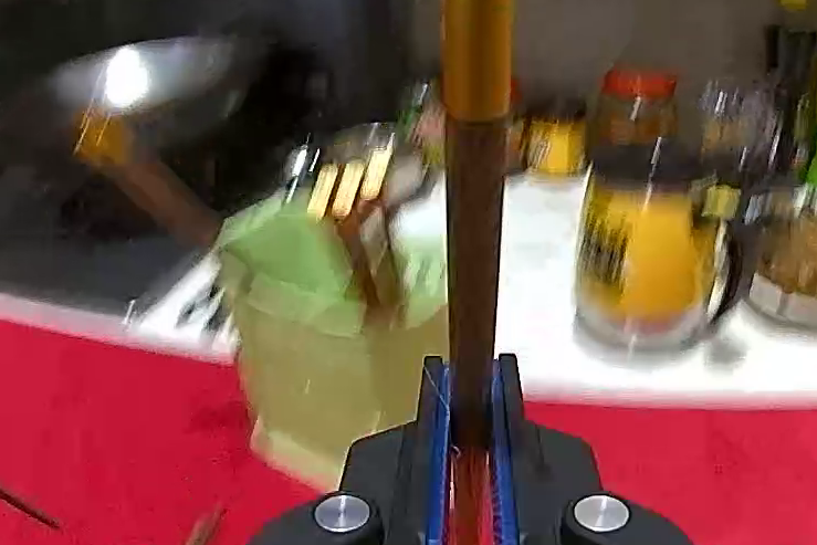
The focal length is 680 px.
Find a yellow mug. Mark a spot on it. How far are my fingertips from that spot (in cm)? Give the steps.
Where the fingertips would meet: pixel (471, 399), depth ≈ 12.9 cm
Yellow mug: pixel (657, 261), depth ≈ 43.1 cm
Ahead = object depth - fingertip depth = 43.1 - 12.9 = 30.2 cm
Right of the fingertips ≈ 12.4 cm
Down from the fingertips ≈ -0.4 cm
Distance = √(ahead² + right² + down²) = √(30.2² + 12.4² + (-0.4)²) = 32.6 cm
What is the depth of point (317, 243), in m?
0.407
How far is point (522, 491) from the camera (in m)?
0.086
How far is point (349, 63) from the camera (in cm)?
82.7
